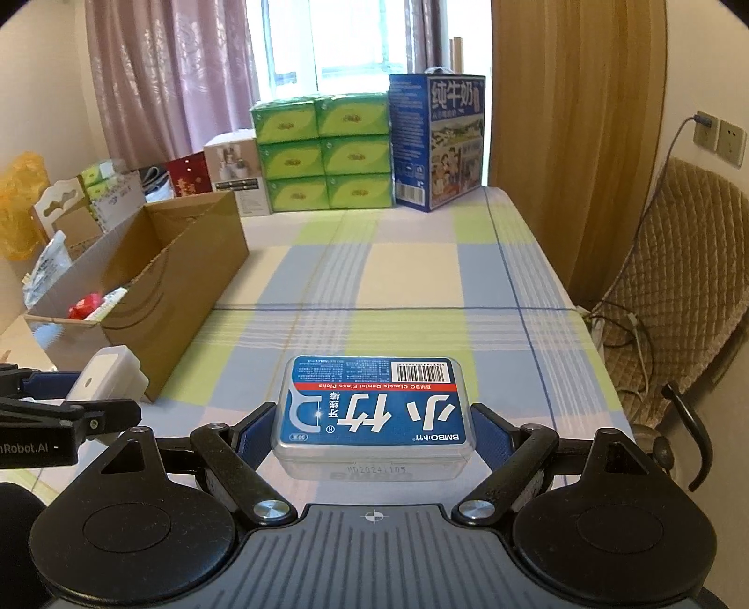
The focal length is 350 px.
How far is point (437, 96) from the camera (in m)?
0.53
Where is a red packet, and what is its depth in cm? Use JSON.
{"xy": [188, 172], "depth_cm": 64.6}
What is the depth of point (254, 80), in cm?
123.3
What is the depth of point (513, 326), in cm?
41.6
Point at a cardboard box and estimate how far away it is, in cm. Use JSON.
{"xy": [175, 254], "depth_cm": 38.5}
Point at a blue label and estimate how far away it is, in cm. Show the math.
Location: (339, 400)
Opposite edges: (285, 400), (459, 402)
Apparent span = √((459 - 285)² + (402 - 400)²) = 174 px
Real span ≈ 6.7 cm
Depth = focal length × real span / apparent span = 350 × 6.7 / 174 = 13.5 cm
